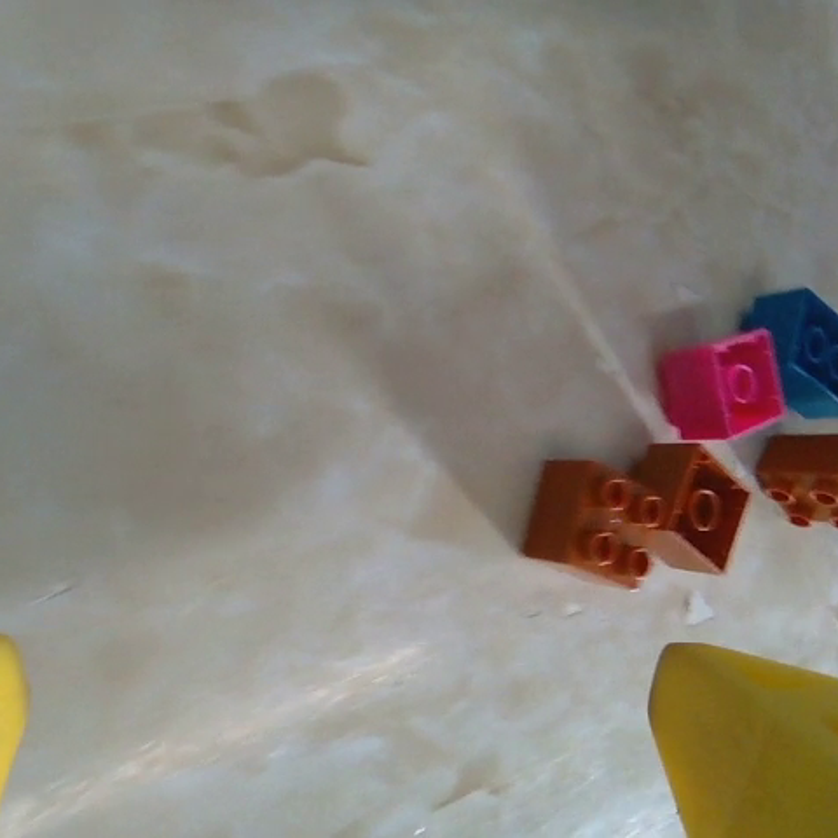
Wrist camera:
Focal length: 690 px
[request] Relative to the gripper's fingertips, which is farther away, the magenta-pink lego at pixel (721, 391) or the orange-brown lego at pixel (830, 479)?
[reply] the orange-brown lego
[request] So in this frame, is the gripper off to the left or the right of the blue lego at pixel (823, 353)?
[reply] left
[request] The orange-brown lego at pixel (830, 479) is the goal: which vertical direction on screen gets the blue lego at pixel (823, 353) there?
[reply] down
